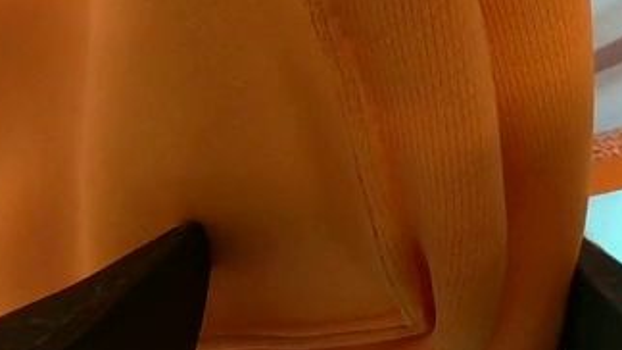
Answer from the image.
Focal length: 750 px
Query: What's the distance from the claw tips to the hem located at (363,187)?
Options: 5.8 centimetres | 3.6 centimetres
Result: 3.6 centimetres
